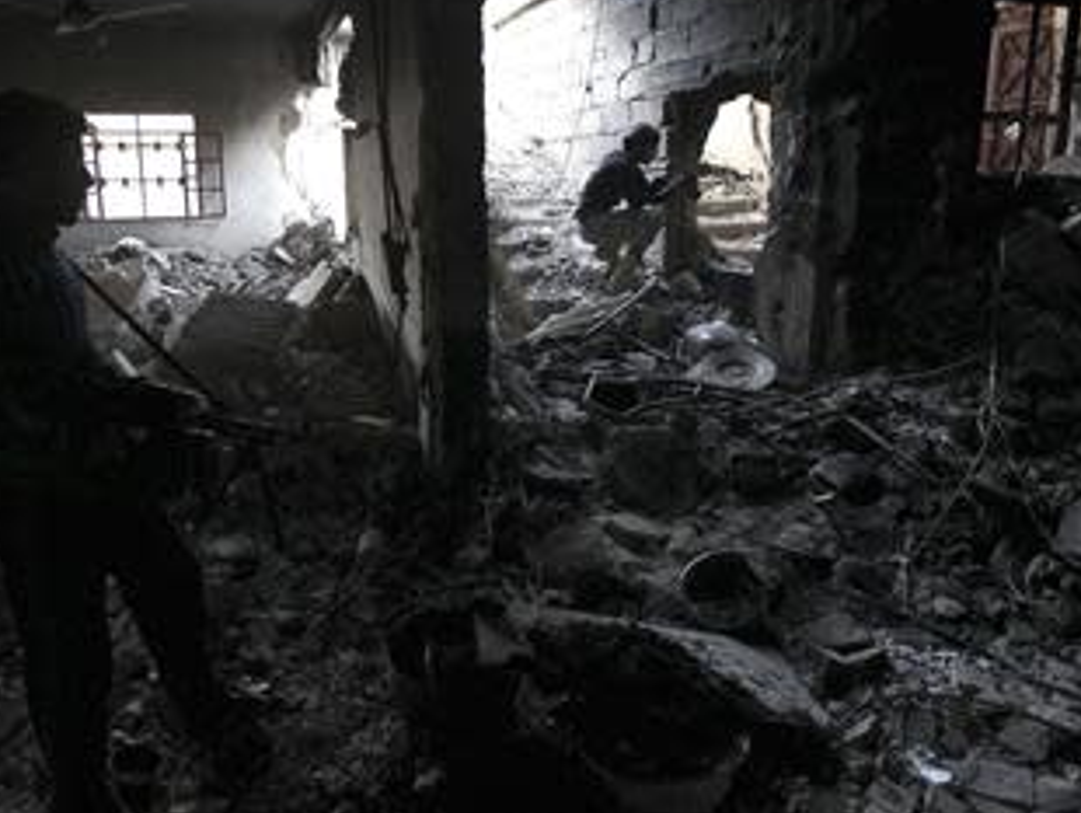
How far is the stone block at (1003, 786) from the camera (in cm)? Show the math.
Edge pixels: (965, 774), (1034, 791)
Physical size ~ 17.7 cm
Size in the image = sqrt((1034 - 965)**2 + (791 - 774)**2) = 71 px
Focal length ~ 830 px
Depth = focal length * physical size / size in the image = 830 * 17.7 / 71 = 206.9 cm
